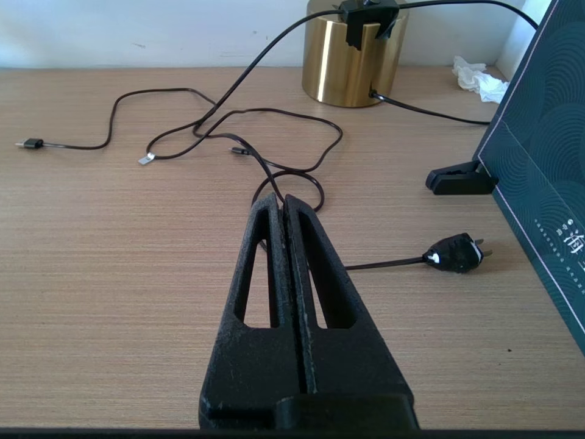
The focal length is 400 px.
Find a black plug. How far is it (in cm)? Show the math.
Location: (456, 255)
Edge pixels: (448, 238), (465, 272)
Size in the image = √((465 - 448)² + (272 - 238)²) = 38 px
True size ≈ 3.1 cm
Depth = focal length × true size / size in the image = 400 × 3.1 / 38 = 32.6 cm
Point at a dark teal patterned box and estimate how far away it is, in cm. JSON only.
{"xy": [556, 150], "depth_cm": 31.9}
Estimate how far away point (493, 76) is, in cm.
54.2
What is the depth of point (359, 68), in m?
0.466
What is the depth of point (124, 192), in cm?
40.3
